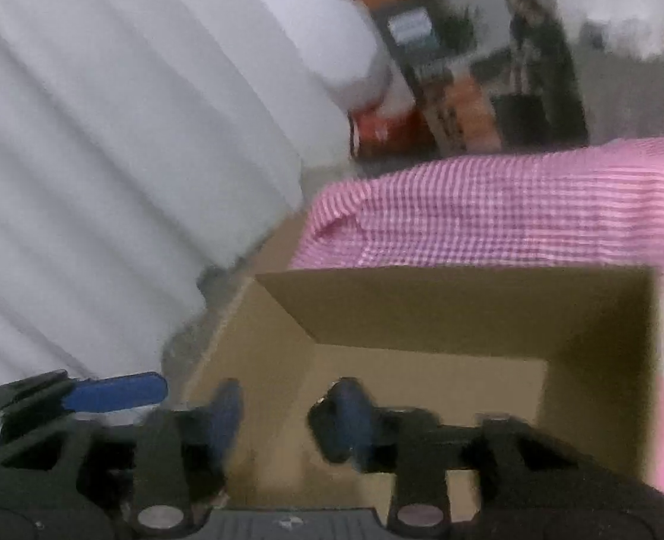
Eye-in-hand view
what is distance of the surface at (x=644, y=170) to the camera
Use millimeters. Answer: 345 mm
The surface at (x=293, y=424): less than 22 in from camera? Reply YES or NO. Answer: YES
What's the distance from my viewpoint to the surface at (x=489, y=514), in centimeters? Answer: 5.5 cm
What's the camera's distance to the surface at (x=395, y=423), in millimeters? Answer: 90 mm
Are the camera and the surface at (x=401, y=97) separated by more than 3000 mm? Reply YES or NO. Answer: NO
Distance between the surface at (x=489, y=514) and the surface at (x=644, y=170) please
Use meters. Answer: 0.427 m
